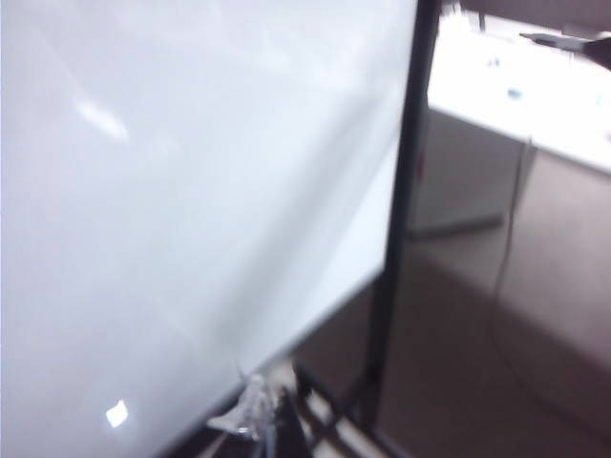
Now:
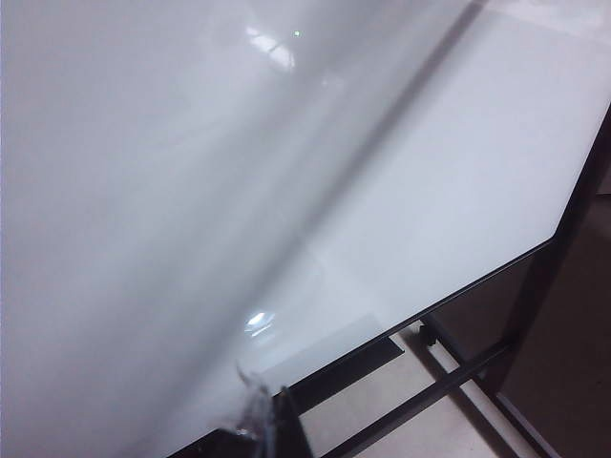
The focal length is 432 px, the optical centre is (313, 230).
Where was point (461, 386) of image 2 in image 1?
[338, 427]
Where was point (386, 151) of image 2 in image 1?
[208, 186]
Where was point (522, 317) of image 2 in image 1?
[377, 343]
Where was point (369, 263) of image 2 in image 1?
[214, 303]
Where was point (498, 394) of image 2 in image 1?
[374, 428]
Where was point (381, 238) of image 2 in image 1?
[221, 275]
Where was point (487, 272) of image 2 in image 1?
[333, 301]
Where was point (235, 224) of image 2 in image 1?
[46, 272]
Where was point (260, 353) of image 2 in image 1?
[101, 424]
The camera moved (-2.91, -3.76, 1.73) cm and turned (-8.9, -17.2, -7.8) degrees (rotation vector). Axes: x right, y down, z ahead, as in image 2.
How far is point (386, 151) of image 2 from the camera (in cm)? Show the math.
Same point in image 1: (208, 186)
Lens distortion: small
With the camera's turn undone = (208, 186) rotated by (8.9, 17.2, 7.8) degrees = (350, 113)
Parallax in y = 113 − 151 = -38 px
Pixels from centre = 113 − 230 = -117 px
Depth = (focal length × move down − pixels from centre × move ahead) ÷ parallax = (432 × (-3.76) − (-117) × 1.73) ÷ (-38) = (-1624.32 − (-202.41)) ÷ (-38) = -1421.91 ÷ (-38) = 37.4 cm
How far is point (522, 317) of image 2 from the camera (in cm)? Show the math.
Same point in image 1: (377, 343)
Lens distortion: small
With the camera's turn undone = (377, 343) rotated by (8.9, 17.2, 7.8) degrees = (503, 297)
Parallax in y = 297 − 317 = -20 px
Pixels from centre = 297 − 230 = 67 px
Depth = (focal length × move down − pixels from centre × move ahead) ÷ parallax = (432 × (-3.76) − 67 × 1.73) ÷ (-20) = (-1624.32 − 115.91) ÷ (-20) = -1740.23 ÷ (-20) = 87.0 cm
